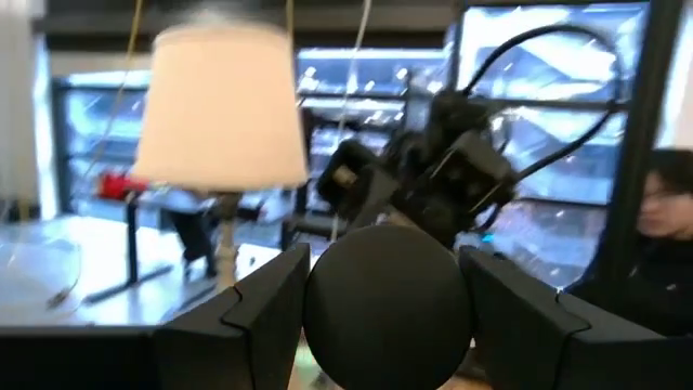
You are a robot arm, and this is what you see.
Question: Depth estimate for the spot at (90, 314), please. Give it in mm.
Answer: roughly 2301 millimeters

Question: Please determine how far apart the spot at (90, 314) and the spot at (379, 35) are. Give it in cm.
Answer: roughly 315.8 centimeters

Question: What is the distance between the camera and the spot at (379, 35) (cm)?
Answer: roughly 321.2 centimeters

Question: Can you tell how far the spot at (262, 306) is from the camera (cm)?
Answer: roughly 6.7 centimeters

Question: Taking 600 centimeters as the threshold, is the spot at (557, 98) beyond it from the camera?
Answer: no

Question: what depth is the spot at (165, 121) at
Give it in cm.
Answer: roughly 44.8 centimeters

